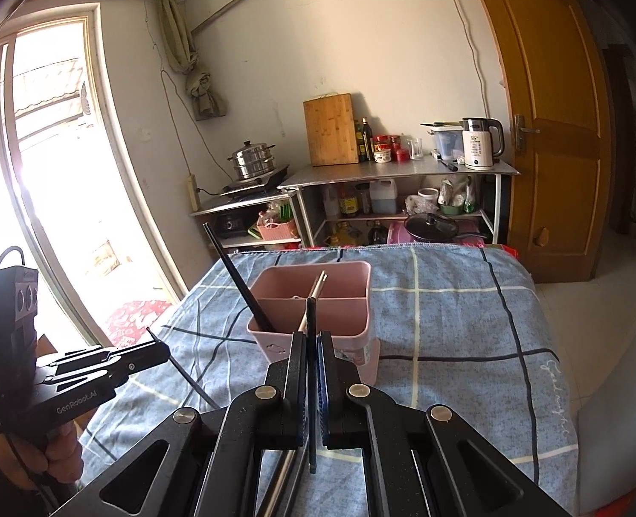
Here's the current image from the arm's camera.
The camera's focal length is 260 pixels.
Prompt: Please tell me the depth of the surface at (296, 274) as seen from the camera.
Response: Approximately 0.35 m

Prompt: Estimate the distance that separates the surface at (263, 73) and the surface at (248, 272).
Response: Approximately 1.49 m

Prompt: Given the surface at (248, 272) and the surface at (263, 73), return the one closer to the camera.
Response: The surface at (248, 272)

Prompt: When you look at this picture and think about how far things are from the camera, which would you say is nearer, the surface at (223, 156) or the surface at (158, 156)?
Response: The surface at (158, 156)

